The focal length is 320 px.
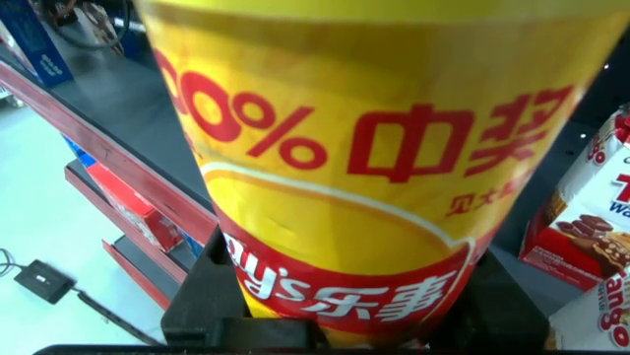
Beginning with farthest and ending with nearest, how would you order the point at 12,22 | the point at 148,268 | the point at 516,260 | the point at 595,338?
the point at 148,268 → the point at 12,22 → the point at 516,260 → the point at 595,338

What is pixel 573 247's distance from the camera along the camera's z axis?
0.679 feet

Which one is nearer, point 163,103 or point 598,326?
point 598,326

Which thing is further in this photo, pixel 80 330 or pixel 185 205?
pixel 80 330

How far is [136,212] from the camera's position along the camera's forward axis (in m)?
0.61

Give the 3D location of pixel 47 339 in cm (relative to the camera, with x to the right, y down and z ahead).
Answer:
(-85.2, 51.4, 100.9)

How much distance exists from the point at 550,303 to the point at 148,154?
0.39 m

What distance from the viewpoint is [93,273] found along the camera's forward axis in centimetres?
112.0

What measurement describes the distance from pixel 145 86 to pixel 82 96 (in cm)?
8.2

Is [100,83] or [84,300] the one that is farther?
[84,300]

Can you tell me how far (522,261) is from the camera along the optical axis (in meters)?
0.25

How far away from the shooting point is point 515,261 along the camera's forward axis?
24.9cm

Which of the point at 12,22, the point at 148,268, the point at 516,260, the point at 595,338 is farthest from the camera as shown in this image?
the point at 148,268

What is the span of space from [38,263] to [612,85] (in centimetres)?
158.4

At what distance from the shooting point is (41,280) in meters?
1.11

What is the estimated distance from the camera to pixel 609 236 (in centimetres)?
18.7

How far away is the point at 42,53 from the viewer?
1.377 ft

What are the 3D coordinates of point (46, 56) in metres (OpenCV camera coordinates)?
(-0.361, -0.163, 0.424)

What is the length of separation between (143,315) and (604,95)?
1218 mm

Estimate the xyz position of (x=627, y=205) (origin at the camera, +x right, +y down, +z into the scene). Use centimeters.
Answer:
(16.8, 1.5, 17.1)

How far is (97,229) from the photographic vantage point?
123.2cm

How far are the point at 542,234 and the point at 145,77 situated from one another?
0.50m

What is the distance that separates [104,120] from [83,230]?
3.593ft
